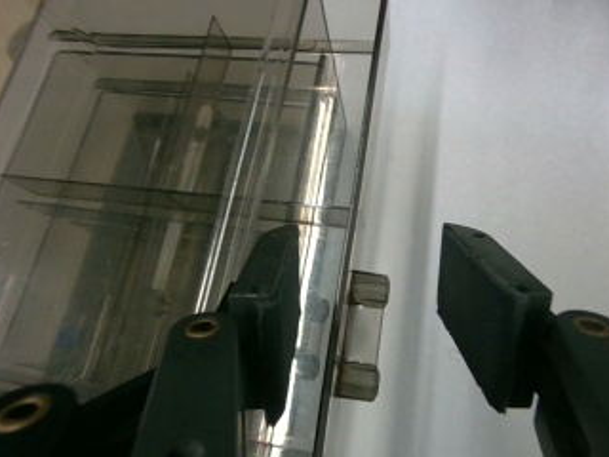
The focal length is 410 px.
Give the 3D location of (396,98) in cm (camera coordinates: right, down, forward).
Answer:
(5.4, -7.6, 23.7)

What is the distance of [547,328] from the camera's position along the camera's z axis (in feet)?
0.224

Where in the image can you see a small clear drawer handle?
(364,330)

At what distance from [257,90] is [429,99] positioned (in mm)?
140

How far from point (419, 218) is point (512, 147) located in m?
0.064

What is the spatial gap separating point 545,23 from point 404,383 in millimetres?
221

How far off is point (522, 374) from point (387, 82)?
0.205m

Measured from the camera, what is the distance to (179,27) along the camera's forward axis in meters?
0.169

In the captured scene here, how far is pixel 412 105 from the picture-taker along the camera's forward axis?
0.233 meters

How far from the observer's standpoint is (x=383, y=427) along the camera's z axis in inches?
7.24

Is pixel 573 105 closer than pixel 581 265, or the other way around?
pixel 581 265

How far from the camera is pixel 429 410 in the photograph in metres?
0.182

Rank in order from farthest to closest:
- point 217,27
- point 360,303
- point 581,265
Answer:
1. point 581,265
2. point 217,27
3. point 360,303

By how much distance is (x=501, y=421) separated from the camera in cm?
17.4

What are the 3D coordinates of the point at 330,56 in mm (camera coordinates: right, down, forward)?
(12, -76, 181)

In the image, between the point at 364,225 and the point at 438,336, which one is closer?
the point at 438,336

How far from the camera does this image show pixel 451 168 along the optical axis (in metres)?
0.216

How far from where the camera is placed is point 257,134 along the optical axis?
0.401 feet
